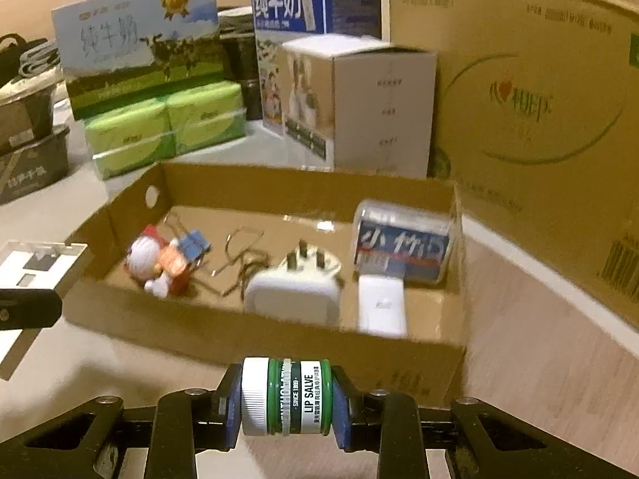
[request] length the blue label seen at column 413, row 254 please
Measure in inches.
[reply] Somewhere around 2.9 in.
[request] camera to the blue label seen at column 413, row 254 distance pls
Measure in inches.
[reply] Around 12.5 in.
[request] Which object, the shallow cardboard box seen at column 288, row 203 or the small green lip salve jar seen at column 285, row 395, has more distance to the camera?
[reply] That's the shallow cardboard box.
